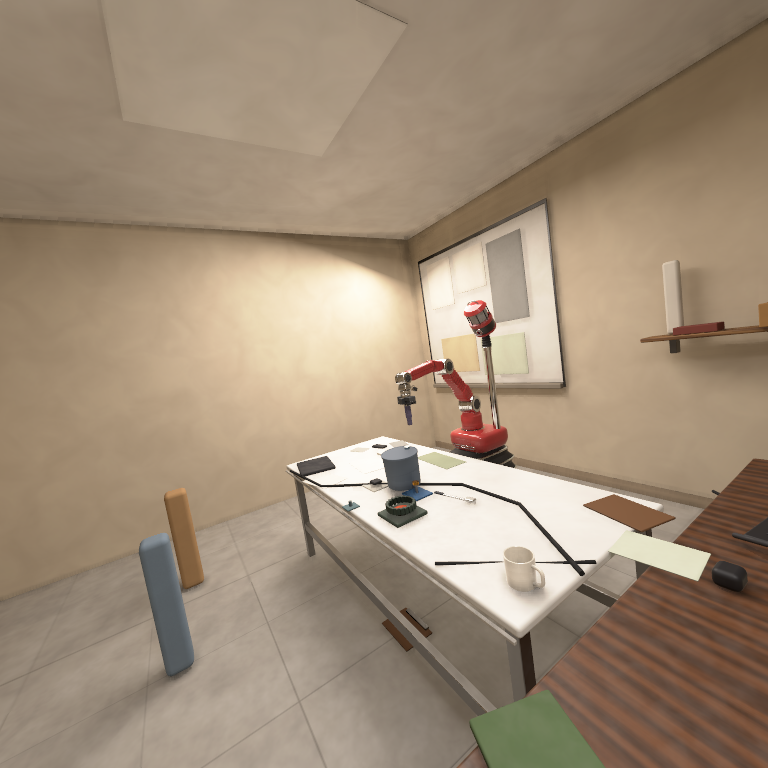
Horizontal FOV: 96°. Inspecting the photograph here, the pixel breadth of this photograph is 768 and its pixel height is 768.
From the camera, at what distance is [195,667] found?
5.922 ft

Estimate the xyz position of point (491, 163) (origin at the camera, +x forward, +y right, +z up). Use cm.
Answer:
(304.5, 95.6, 196.2)

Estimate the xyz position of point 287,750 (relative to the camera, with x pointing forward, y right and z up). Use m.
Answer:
(1.348, -0.380, -1.444)

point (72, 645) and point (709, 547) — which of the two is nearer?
point (709, 547)

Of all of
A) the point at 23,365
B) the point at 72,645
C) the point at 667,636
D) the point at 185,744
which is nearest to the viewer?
the point at 667,636

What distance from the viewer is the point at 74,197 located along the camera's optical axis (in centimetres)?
260.2

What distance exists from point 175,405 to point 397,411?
2.62 metres

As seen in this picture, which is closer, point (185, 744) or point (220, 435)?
point (185, 744)

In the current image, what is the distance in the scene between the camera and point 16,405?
2.76 meters

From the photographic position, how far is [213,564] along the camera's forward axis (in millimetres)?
2779

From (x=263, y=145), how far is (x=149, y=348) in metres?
2.10

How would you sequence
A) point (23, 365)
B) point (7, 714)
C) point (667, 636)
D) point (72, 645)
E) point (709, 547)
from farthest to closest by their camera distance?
point (23, 365) → point (72, 645) → point (7, 714) → point (709, 547) → point (667, 636)

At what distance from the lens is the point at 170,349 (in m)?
3.32

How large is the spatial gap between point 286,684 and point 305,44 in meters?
3.06

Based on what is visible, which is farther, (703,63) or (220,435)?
(220,435)

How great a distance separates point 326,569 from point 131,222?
3.45m

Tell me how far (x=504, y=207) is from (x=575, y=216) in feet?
2.54

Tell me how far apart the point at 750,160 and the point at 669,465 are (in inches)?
81.30

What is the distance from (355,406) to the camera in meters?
4.37

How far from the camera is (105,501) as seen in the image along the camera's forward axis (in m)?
3.06

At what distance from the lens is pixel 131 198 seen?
8.966 ft

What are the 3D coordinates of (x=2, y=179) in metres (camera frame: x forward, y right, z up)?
(2.276, -2.537, 1.360)

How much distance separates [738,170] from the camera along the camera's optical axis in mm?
2094
